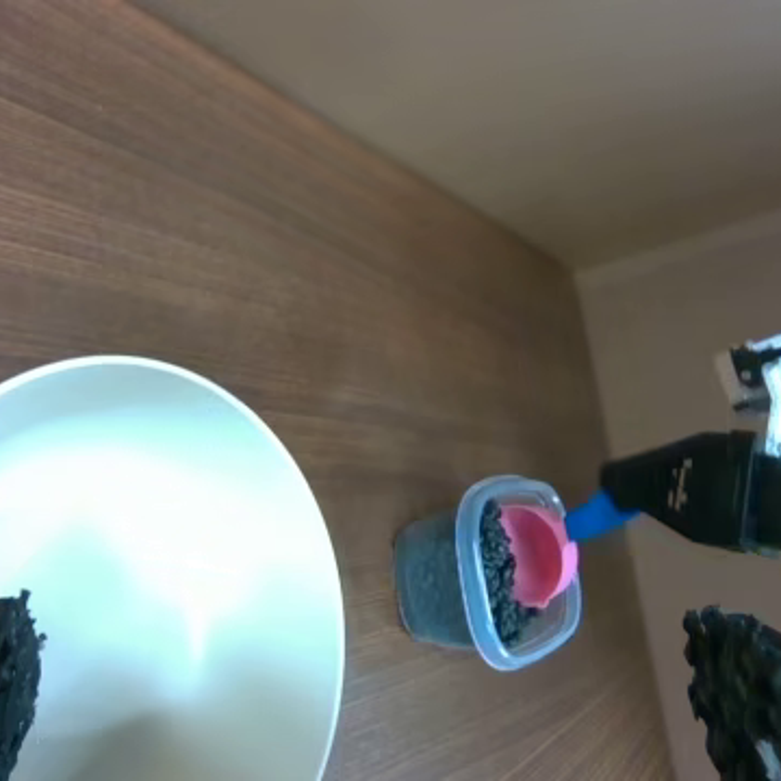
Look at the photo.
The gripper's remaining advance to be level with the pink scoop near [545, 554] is 33.3 centimeters.
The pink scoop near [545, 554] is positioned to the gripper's right.
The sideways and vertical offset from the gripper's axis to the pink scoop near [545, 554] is 11.7 centimeters to the right and 25.5 centimeters down.
